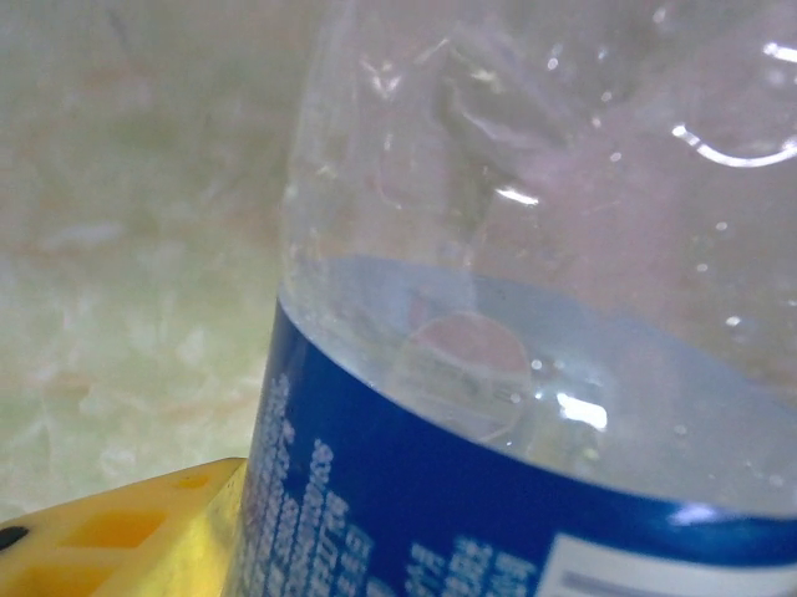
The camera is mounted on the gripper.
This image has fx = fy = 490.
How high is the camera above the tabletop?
22.4 cm.
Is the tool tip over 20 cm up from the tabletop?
No.
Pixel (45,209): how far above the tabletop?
0.0 cm.
